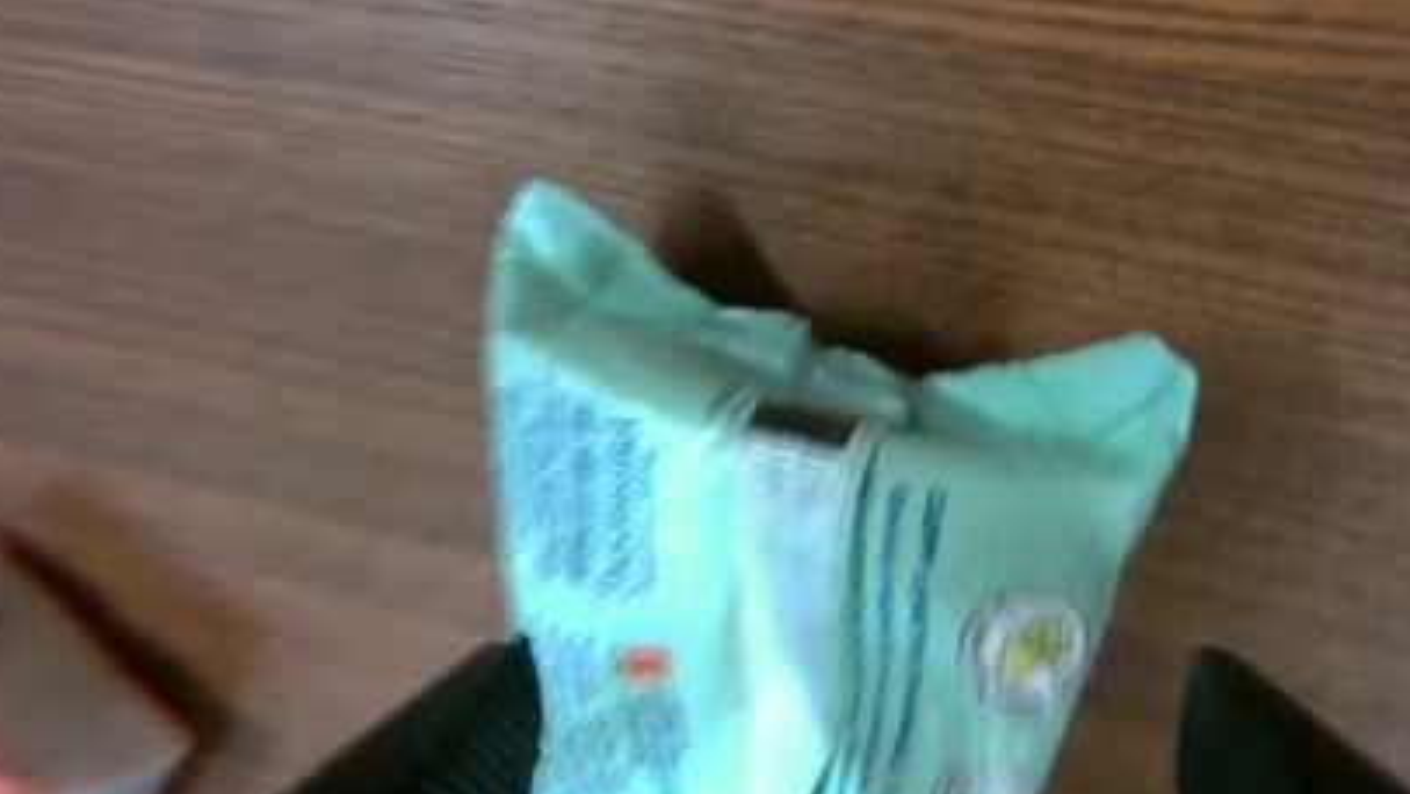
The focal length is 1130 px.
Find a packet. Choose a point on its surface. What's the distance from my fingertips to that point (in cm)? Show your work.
Where the fingertips would meet: pixel (854, 700), depth ≈ 9.5 cm
Packet: pixel (816, 538), depth ≈ 10.8 cm
Forward = object depth - fingertip depth = 10.8 - 9.5 = 1.3 cm
Right of the fingertips ≈ -0.4 cm
Down from the fingertips ≈ -1.1 cm
Total distance = sqrt(forward^2 + right^2 + down^2) = sqrt(1.3^2 + (-0.4)^2 + (-1.1)^2) = 1.7 cm
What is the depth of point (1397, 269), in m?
0.128
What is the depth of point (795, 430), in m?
0.110
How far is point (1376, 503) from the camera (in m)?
0.135
